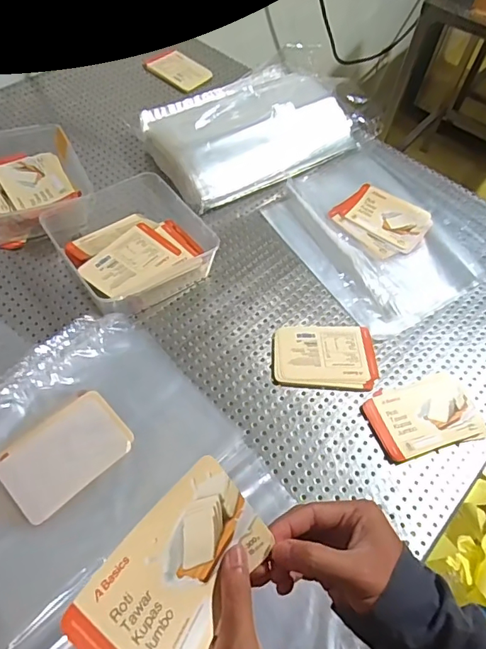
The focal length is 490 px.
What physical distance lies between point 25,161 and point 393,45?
1.744m

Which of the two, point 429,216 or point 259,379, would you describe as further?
point 429,216

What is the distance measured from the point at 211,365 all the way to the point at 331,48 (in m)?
1.269

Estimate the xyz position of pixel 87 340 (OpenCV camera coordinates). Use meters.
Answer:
(-0.198, 0.020, 0.616)

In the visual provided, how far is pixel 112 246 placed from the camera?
2.287ft

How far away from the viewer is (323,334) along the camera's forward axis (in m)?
0.682

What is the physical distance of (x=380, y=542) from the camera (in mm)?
331

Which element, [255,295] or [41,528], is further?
[255,295]

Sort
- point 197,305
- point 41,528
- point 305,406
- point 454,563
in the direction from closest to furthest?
point 41,528
point 305,406
point 197,305
point 454,563

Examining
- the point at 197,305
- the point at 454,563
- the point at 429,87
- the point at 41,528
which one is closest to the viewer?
the point at 41,528

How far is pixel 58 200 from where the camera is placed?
28.85 inches

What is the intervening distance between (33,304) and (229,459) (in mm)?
350

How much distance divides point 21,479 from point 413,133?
7.057ft

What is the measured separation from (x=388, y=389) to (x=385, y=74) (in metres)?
1.745

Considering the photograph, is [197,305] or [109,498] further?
[197,305]

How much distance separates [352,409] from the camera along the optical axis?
0.629m

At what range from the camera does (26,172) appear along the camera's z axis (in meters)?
0.761

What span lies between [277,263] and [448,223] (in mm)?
294

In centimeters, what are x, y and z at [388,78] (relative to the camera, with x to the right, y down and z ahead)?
(58.1, -98.4, 194.3)

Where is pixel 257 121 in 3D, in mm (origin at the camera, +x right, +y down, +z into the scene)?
(24, -348, 831)

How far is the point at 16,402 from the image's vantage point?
22.28 inches

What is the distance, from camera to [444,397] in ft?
2.089

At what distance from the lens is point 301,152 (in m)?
0.846
